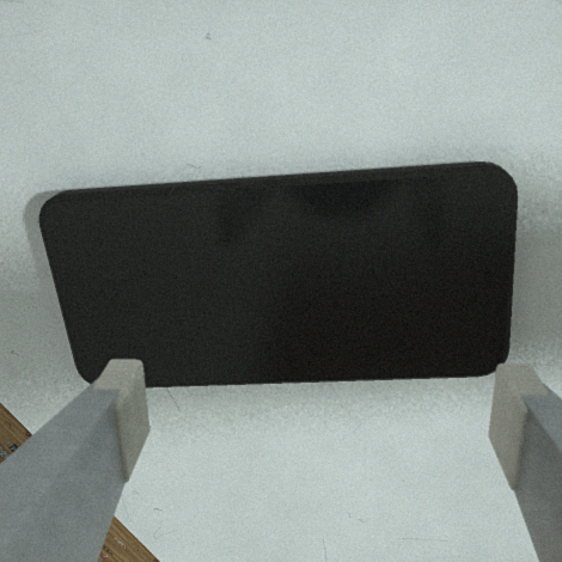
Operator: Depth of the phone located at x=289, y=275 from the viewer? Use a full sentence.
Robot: The phone located at x=289, y=275 is at a depth of 19.6 centimeters.
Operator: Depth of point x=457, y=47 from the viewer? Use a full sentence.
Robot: Point x=457, y=47 is at a depth of 17.3 centimeters.
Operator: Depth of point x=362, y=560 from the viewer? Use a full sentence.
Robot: Point x=362, y=560 is at a depth of 25.2 centimeters.
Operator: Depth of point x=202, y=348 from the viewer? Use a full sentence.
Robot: Point x=202, y=348 is at a depth of 21.0 centimeters.
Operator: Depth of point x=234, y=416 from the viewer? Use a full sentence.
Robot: Point x=234, y=416 is at a depth of 23.0 centimeters.
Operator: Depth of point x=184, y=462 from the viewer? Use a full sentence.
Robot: Point x=184, y=462 is at a depth of 24.0 centimeters.
